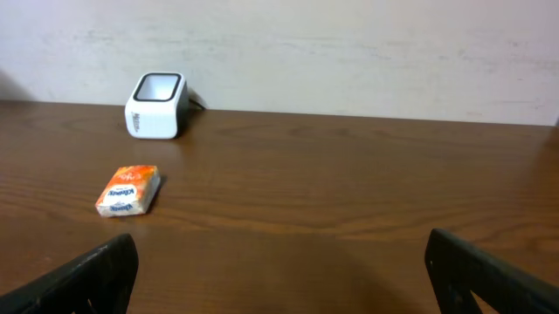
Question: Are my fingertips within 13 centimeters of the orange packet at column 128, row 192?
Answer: nope

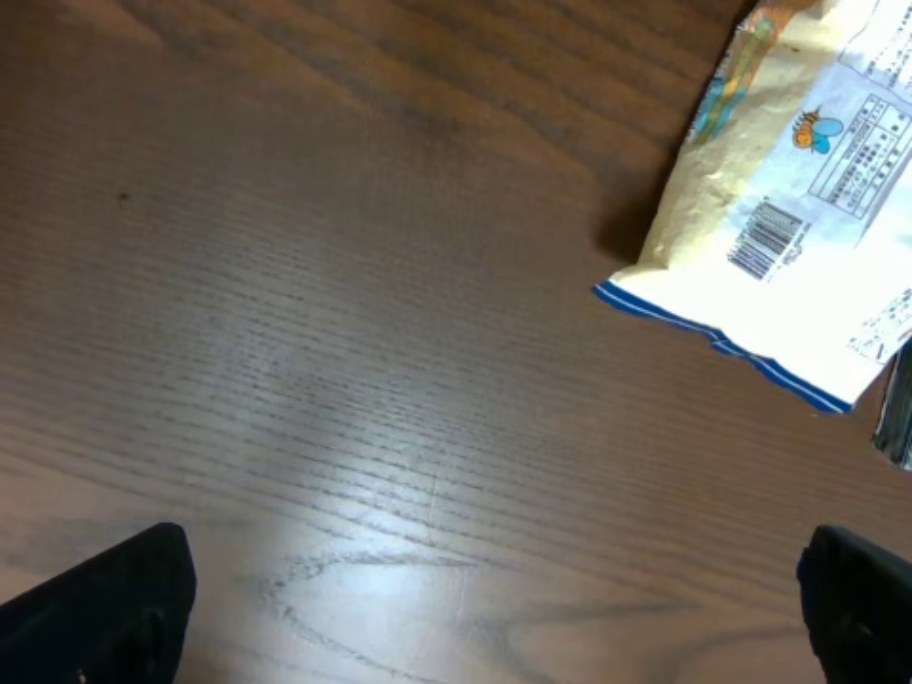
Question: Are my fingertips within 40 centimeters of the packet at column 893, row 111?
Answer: yep

